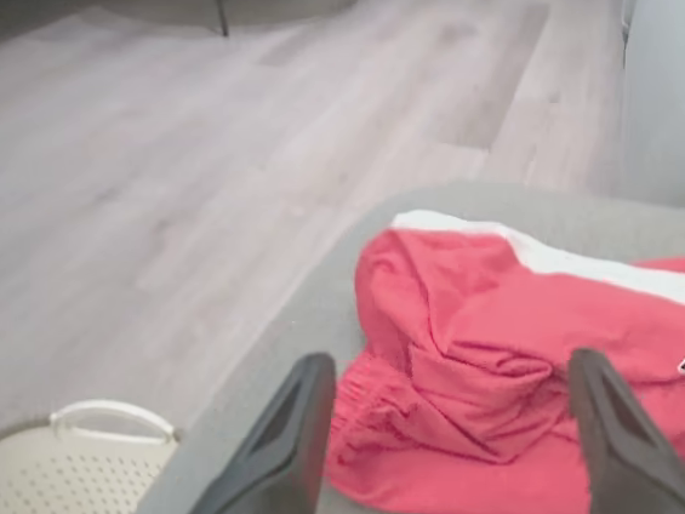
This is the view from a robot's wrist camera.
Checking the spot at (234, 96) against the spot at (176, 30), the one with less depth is the spot at (234, 96).
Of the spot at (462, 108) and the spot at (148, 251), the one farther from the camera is the spot at (462, 108).
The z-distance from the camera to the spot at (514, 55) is 1.74 metres.
